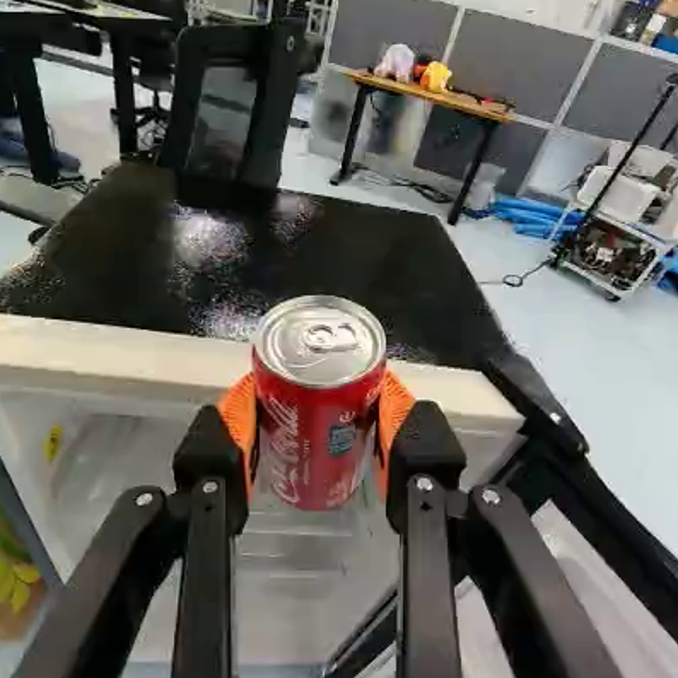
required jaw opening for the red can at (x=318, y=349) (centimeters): 4.8
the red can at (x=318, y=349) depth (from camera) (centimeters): 16.8
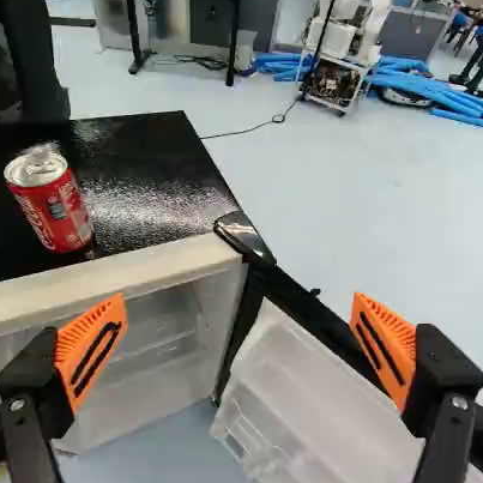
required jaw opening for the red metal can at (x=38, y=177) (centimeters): 5.9
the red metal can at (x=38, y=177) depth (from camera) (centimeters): 27.4
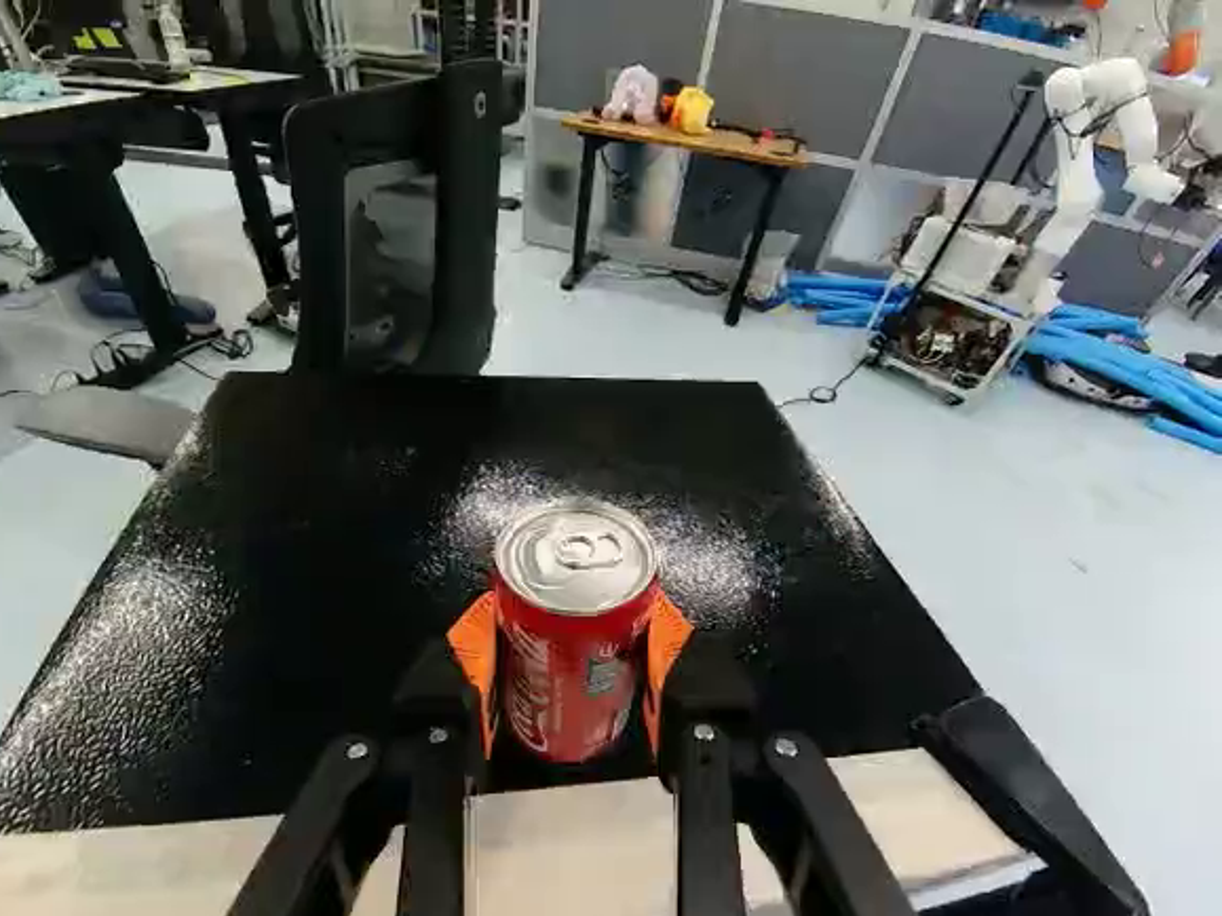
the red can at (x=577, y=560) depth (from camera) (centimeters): 16.8
